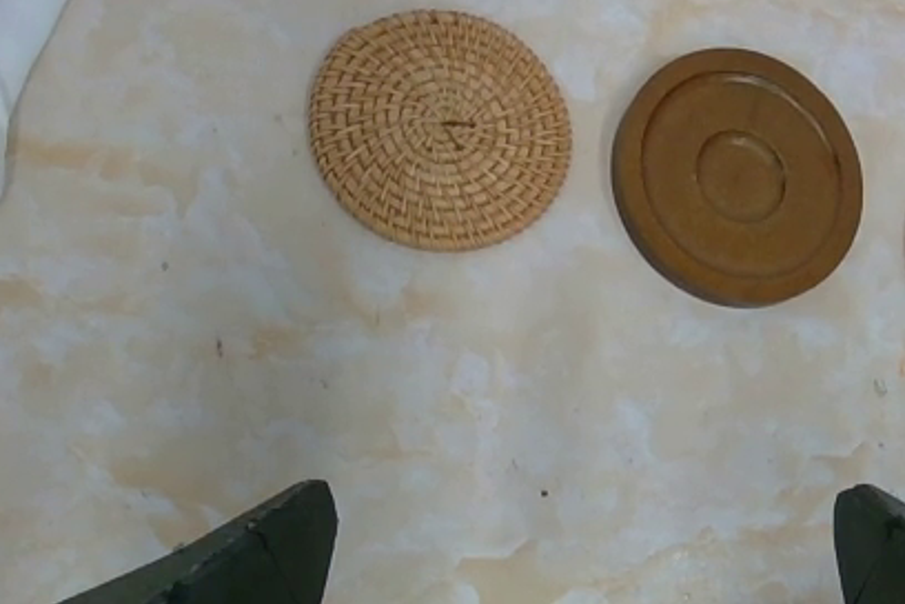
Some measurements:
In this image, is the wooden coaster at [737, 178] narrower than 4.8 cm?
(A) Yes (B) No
(B)
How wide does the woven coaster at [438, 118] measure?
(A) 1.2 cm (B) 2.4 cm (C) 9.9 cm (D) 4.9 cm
(C)
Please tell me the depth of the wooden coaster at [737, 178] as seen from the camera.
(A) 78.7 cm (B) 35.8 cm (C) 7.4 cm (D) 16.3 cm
(B)
